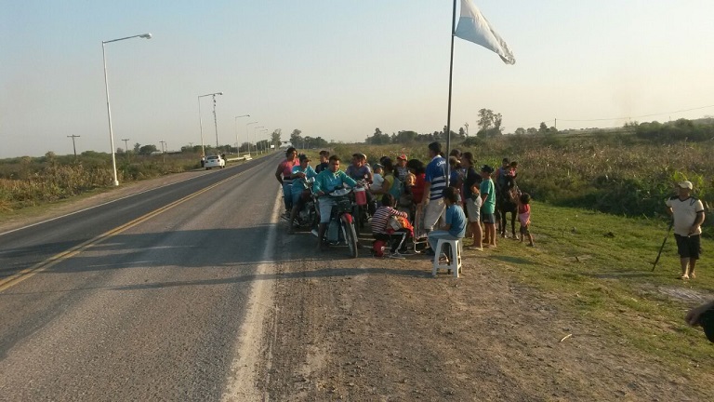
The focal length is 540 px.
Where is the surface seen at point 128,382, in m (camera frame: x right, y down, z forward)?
(-1.80, 1.44, 4.26)

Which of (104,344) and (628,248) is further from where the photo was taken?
(628,248)

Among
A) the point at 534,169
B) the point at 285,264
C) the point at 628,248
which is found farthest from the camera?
the point at 534,169

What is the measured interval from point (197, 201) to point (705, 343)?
16468mm

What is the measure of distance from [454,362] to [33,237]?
11.4 meters

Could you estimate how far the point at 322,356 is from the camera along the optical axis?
4707mm

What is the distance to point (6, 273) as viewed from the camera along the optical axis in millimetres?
8367

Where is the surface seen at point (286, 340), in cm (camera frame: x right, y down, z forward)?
(-67, 132, 513)

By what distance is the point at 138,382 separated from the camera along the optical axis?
4.25m

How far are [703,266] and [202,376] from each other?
1055 centimetres

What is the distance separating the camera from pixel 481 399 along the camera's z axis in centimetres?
388

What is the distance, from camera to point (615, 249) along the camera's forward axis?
1208cm

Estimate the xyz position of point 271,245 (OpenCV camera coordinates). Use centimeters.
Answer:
(-158, 82, 1003)

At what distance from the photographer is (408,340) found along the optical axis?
5.08 m

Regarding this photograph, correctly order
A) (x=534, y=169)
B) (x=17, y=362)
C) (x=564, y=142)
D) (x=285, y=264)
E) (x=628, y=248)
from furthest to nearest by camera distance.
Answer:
(x=564, y=142)
(x=534, y=169)
(x=628, y=248)
(x=285, y=264)
(x=17, y=362)

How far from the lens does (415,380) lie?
4.21m

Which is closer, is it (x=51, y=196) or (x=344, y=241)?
(x=344, y=241)

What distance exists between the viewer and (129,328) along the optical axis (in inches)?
219

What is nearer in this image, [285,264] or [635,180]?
[285,264]

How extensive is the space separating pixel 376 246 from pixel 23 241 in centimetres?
828

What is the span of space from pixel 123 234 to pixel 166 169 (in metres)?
38.8

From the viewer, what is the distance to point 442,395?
396 cm

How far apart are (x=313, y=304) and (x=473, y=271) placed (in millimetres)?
2909
